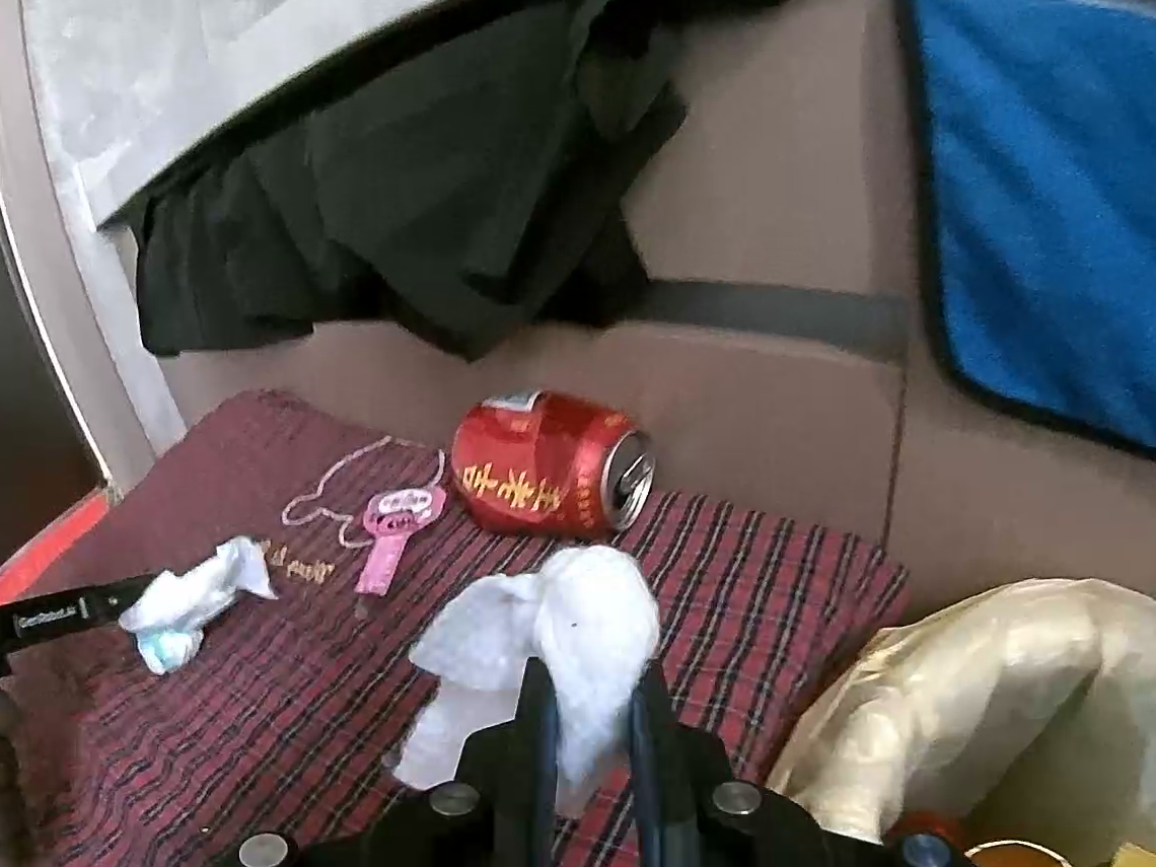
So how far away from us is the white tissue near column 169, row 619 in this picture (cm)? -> It's about 27.5 cm away.
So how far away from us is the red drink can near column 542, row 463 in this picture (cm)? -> It's about 31.3 cm away.
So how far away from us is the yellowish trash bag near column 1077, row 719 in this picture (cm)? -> It's about 21.4 cm away.
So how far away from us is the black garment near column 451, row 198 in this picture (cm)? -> It's about 26.2 cm away.
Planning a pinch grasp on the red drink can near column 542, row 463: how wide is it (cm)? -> Something like 7.4 cm.
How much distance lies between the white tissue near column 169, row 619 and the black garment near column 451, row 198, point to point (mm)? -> Somewhere around 260 mm.
